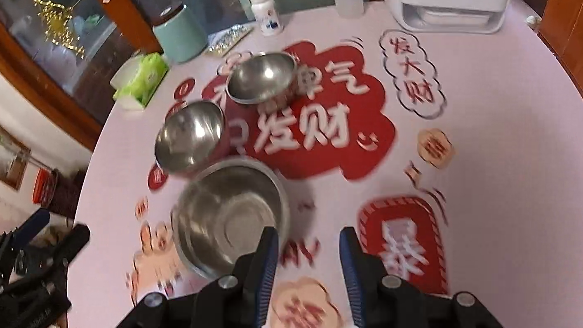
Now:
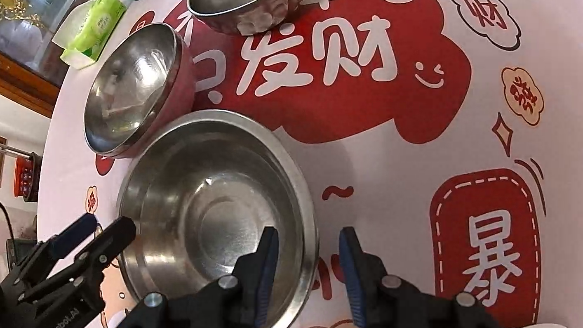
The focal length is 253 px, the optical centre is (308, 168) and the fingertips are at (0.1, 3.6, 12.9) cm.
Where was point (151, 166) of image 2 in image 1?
[200, 188]
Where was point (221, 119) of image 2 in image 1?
[247, 165]
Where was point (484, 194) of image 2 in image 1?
[395, 210]
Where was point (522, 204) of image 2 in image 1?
[425, 217]
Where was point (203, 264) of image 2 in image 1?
[226, 244]
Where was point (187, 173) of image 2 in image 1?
[223, 192]
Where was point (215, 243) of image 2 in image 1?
[235, 232]
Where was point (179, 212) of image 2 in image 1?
[214, 216]
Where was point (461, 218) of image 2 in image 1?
[378, 223]
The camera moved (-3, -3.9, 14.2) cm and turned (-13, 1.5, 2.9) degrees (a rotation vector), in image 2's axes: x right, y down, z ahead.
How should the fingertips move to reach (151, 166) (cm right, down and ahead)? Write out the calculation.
In image 1: (200, 188)
Lens distortion: too large to triangulate
Estimated depth: about 15.8 cm
Right of the camera: about -11.4 cm
Down from the camera: about -0.1 cm
From the fingertips = (right, down, depth) - fingertips = (-11.4, -0.1, 15.8) - (0.1, 3.6, 12.9) = (-11.5, -3.7, 2.9) cm
Would closing now pinch that exact spot? no
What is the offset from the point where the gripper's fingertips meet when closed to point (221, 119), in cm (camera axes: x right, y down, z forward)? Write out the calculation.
In image 1: (247, 165)
Lens distortion: too large to triangulate
Estimated depth: about 14.2 cm
Right of the camera: about -5.2 cm
Down from the camera: about -2.9 cm
From the fingertips = (right, down, depth) - fingertips = (-5.2, -2.9, 14.2) - (0.1, 3.6, 12.9) = (-5.3, -6.5, 1.3) cm
Would closing now pinch that exact spot? no
